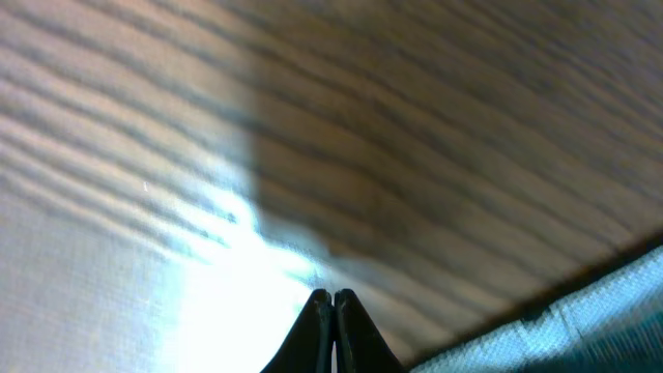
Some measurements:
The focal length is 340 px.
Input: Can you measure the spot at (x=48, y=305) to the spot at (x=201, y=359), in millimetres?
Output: It comes to 57 mm.
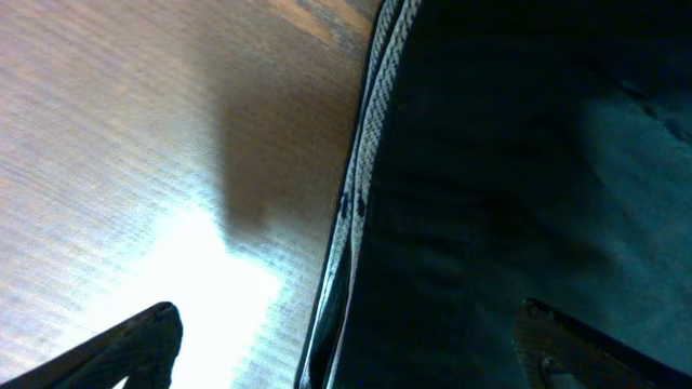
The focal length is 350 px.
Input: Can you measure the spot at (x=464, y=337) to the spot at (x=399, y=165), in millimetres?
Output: It comes to 89 mm.
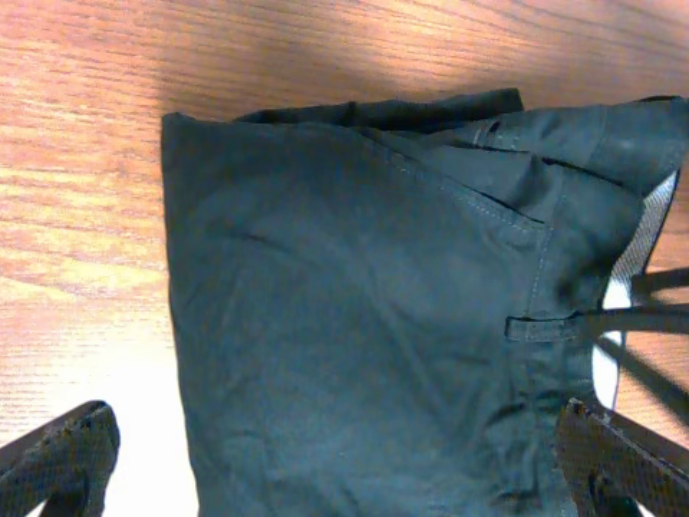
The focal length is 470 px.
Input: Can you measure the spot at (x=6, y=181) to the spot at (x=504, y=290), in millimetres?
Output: It comes to 293 mm.
